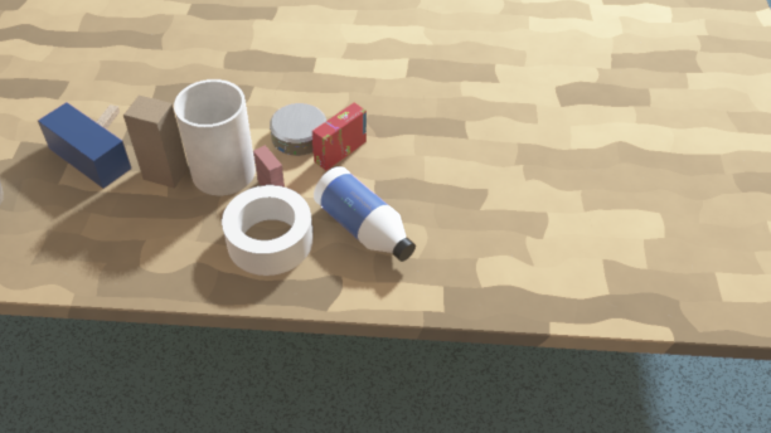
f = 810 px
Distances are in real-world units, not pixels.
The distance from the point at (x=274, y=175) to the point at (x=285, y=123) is 12.1 cm.
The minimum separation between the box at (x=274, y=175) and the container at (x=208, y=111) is 0.9 cm.
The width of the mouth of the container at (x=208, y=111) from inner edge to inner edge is 8.6 cm.
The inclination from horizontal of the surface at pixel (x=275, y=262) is 90 deg.
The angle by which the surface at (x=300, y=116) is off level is 0 deg.
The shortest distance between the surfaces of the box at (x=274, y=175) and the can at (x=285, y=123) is 4.6 cm.
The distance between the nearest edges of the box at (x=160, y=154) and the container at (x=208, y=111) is 0.6 cm.
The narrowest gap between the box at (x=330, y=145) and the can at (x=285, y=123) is 1.1 cm.
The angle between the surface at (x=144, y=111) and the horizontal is 0 deg.
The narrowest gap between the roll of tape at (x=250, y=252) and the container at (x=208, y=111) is 4.6 cm.
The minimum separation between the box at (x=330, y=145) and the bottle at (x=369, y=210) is 4.8 cm.
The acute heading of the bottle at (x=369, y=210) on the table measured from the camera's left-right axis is 48 deg.
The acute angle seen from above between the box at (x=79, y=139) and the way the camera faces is 52 deg.
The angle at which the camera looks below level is 50 deg.
